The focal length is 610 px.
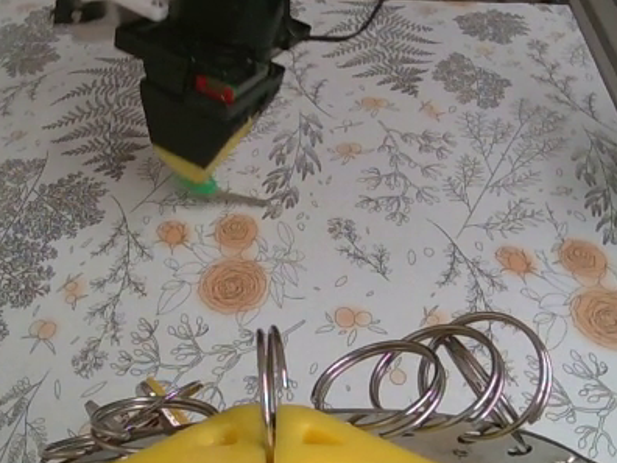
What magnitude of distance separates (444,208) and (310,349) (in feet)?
0.438

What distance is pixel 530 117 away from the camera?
1.483ft

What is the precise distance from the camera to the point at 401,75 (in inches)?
19.16

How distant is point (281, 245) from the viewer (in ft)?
1.198

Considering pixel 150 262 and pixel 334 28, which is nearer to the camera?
pixel 150 262

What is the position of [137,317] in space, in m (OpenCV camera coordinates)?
(-0.094, 0.047, 0.327)

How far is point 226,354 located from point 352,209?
0.415 feet

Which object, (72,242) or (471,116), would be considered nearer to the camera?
(72,242)

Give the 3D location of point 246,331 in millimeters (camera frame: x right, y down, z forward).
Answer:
(-33, 53, 324)

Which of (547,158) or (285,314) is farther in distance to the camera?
(547,158)

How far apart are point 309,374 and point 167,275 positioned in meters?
0.102

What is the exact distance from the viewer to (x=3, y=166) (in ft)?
1.336

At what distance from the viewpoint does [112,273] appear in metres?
0.347

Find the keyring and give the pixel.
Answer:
(440, 376)

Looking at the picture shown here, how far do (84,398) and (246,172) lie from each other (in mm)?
181

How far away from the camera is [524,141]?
43.4cm

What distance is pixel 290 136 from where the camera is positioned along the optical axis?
43.5cm

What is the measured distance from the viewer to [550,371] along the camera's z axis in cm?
30.6
